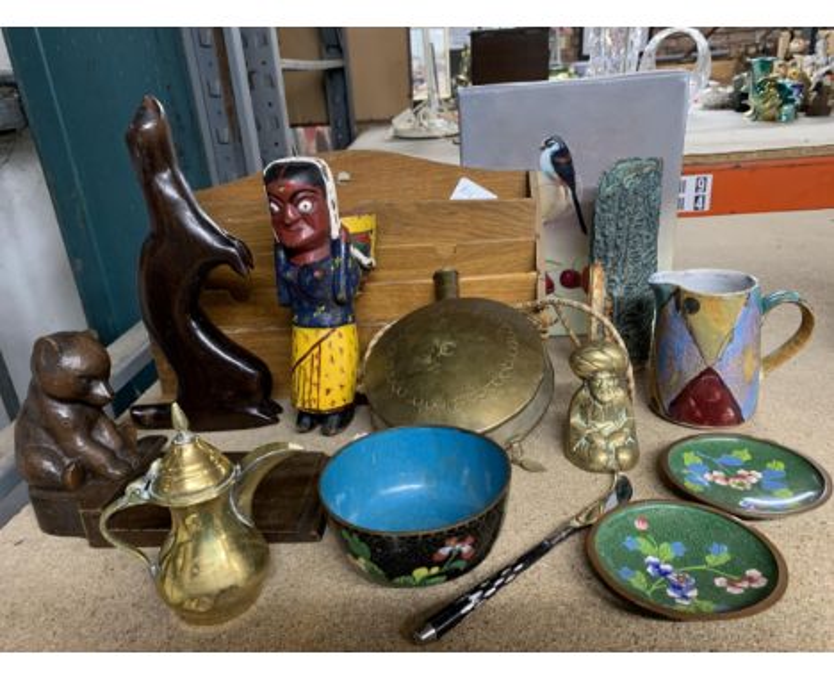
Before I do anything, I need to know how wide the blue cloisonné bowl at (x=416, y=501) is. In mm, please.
Around 119 millimeters.
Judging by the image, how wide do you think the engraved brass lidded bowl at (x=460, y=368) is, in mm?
Around 137 millimeters.
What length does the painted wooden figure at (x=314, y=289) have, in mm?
Around 205 millimeters.
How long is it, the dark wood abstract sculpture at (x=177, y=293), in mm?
Around 256 millimeters.
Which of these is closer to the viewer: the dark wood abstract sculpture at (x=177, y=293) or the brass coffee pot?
The brass coffee pot.
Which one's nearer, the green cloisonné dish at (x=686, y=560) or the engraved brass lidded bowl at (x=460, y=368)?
The green cloisonné dish.
